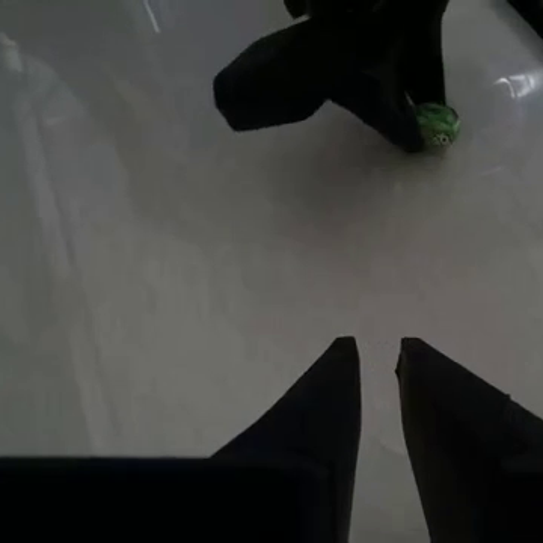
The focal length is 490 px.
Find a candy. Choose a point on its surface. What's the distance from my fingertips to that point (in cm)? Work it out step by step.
Where the fingertips would meet: pixel (383, 358), depth ≈ 10.9 cm
Candy: pixel (435, 122), depth ≈ 28.3 cm
Ahead = object depth - fingertip depth = 28.3 - 10.9 = 17.4 cm
Right of the fingertips ≈ 4.7 cm
Down from the fingertips ≈ -10.6 cm
Total distance = √(ahead² + right² + down²) = √(17.4² + 4.7² + (-10.6)²) = 20.9 cm
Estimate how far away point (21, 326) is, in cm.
23.7
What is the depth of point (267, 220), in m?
0.268
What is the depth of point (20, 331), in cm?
23.6
